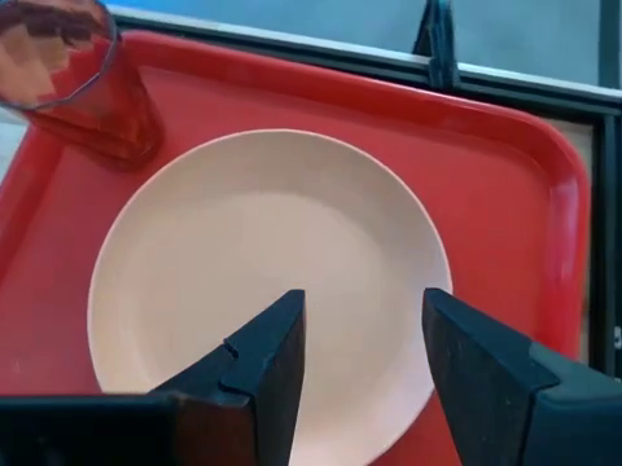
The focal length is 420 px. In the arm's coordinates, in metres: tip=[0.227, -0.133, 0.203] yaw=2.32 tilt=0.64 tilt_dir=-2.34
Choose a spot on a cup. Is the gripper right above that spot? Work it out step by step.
Cup: pixel (61, 71)
Where the gripper would land: (355, 339)
Offset right in the image ≈ -0.207 m
Offset up in the image ≈ 0.181 m
Image right, in the arm's axes = (cos(yaw), sin(yaw)) = (cos(2.32), sin(2.32)) = (-0.681, 0.732)
Image up, in the arm's axes = (-sin(yaw), cos(yaw)) = (-0.732, -0.681)
Move = offset right * image right + offset up * image up = -0.207 * (-0.681, 0.732) + 0.181 * (-0.732, -0.681) = (0.008, -0.275) m
New position = tip + move = (0.227, -0.133) + (0.008, -0.275) = (0.235, -0.408) m
Distance to move = sqrt(0.008^2 + (-0.275)^2) = 0.275 m
Lined up (within 0.02 m)? 0.275 >= 0.02, so no
